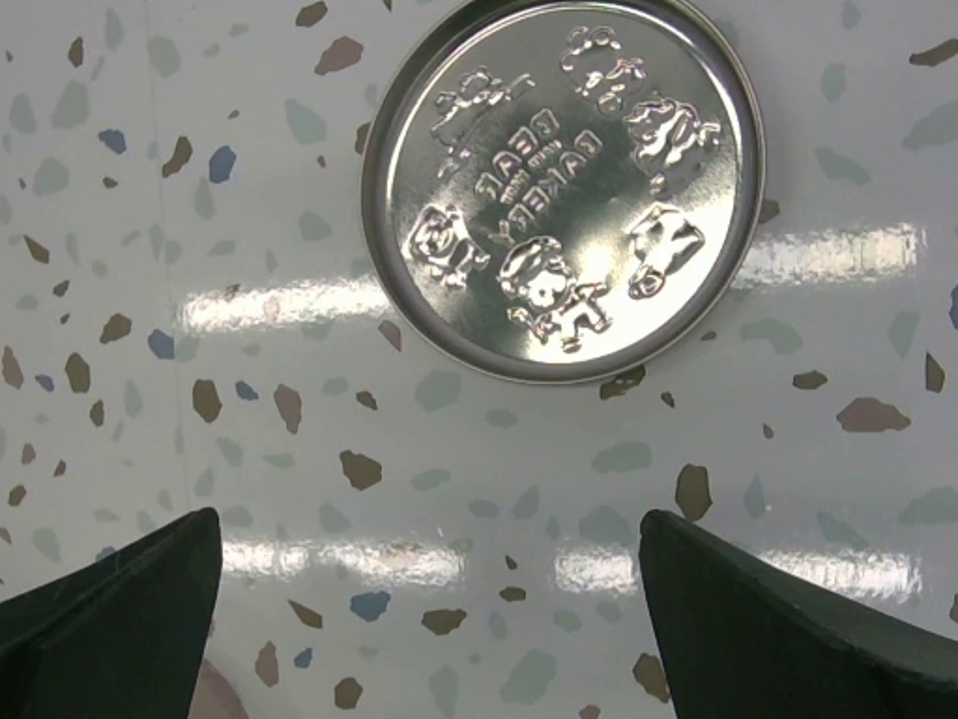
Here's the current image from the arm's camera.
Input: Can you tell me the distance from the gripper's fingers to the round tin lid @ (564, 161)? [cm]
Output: 16.5 cm
